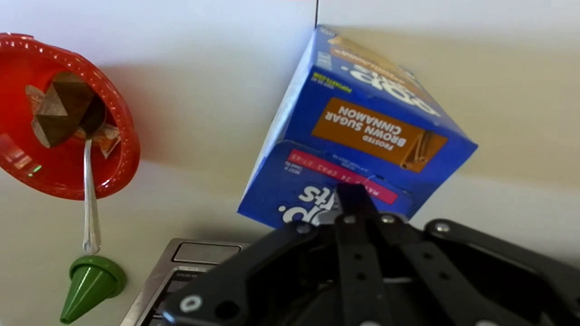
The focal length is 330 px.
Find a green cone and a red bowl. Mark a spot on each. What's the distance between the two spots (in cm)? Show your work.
Green cone: at (93, 285), depth ≈ 41.1 cm
Red bowl: at (124, 135), depth ≈ 27.7 cm
Difference in the image plane ≈ 20.4 cm
Depth difference = 41.1 − 27.7 = 13.4 cm
Straight-line distance = √(difference in the image plane² + depth difference²) = √(20.4² + 13.4²) = 24.4 cm
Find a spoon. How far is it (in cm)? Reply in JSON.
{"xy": [90, 212], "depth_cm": 30.8}
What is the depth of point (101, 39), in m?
0.288
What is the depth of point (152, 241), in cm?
40.2
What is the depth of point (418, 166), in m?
0.164
